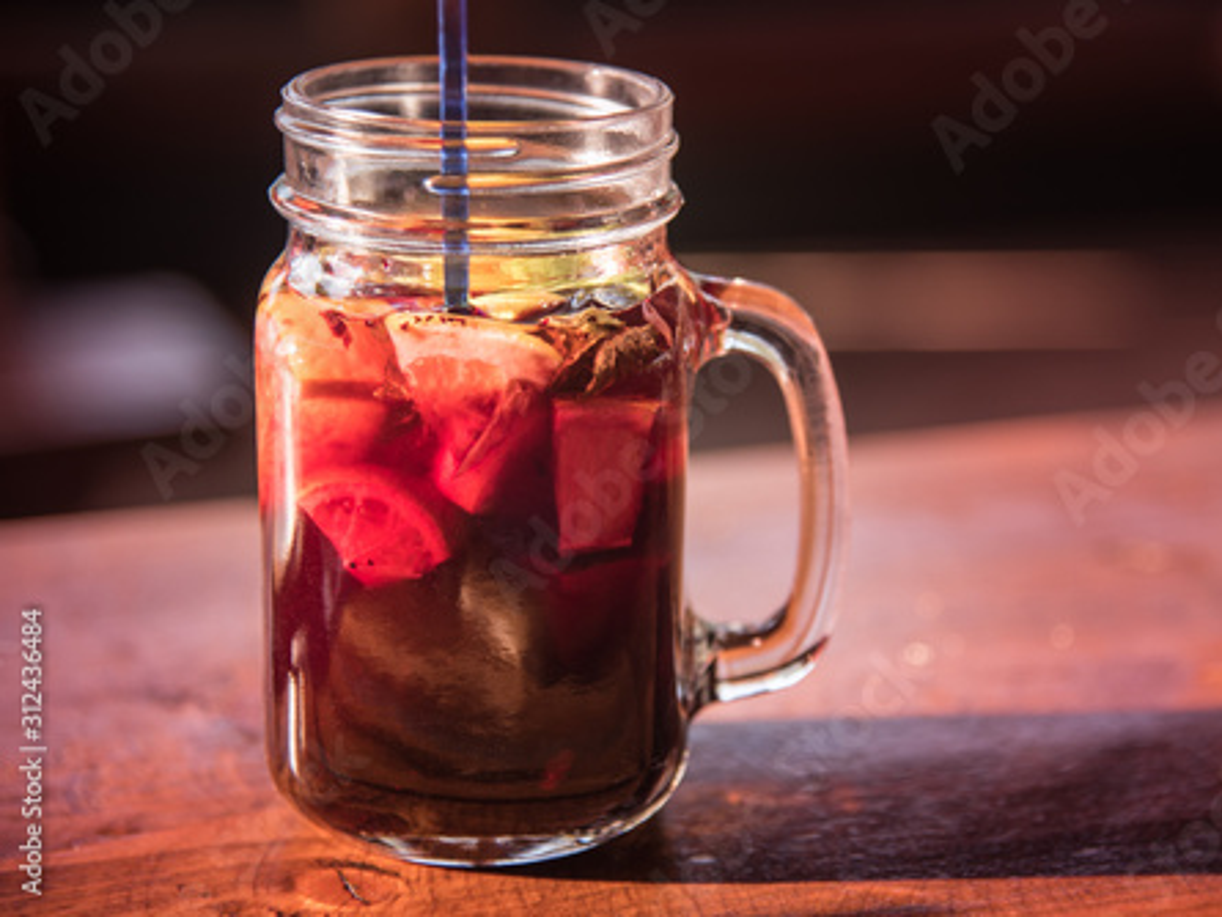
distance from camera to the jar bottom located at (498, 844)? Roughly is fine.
0.44 meters.
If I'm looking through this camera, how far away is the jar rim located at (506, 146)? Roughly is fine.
0.43 meters.
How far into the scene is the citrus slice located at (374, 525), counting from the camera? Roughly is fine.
0.42 meters.
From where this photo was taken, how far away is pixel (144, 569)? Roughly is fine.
0.58 meters.
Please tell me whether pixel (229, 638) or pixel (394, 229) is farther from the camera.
Pixel (229, 638).
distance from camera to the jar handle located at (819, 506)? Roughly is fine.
0.48 meters.
